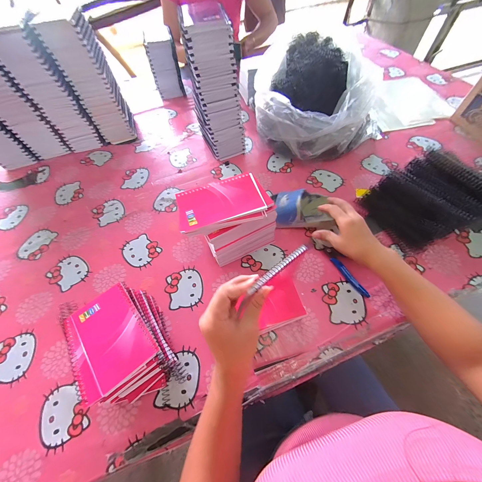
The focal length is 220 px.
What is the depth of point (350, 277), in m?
0.414
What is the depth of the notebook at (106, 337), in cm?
31.3
